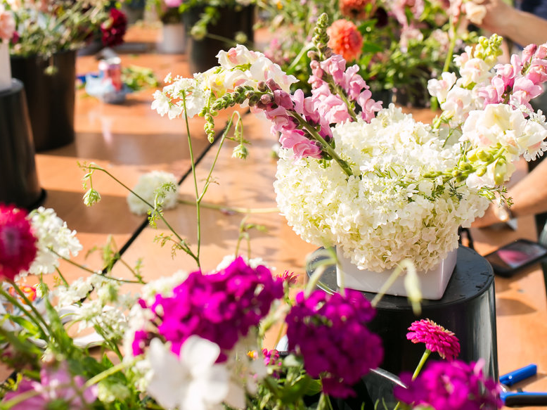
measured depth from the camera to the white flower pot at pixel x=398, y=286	43.1 inches
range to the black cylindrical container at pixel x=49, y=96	86.9 inches
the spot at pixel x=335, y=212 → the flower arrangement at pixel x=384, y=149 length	3.2 inches
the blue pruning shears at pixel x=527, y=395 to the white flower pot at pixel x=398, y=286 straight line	11.8 inches
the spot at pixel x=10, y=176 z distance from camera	72.0 inches
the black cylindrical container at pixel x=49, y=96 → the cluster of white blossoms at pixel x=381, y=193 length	52.1 inches
